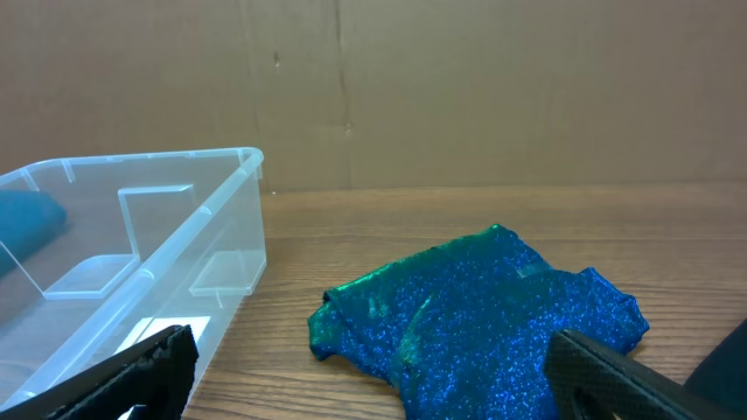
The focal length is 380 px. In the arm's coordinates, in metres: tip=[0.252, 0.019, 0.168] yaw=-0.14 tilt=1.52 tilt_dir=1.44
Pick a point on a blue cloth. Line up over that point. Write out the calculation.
Blue cloth: pixel (441, 322)
Where the gripper would land: below the picture
Offset right in the picture ≈ 0.045 m
Offset up in the picture ≈ 0.158 m
Picture right, in the arm's axes = (cos(yaw), sin(yaw)) = (cos(-0.14), sin(-0.14)) = (0.990, -0.140)
Picture up, in the arm's axes = (-sin(yaw), cos(yaw)) = (0.140, 0.990)
Move = offset right * picture right + offset up * picture up = 0.045 * (0.990, -0.140) + 0.158 * (0.140, 0.990) = (0.067, 0.150) m
New position = tip + move = (0.252, 0.019) + (0.067, 0.150) = (0.319, 0.169) m
Length of the move = sqrt(0.067^2 + 0.150^2) = 0.164 m
Lined up already (within 0.02 m)? 0.164 >= 0.02, so no
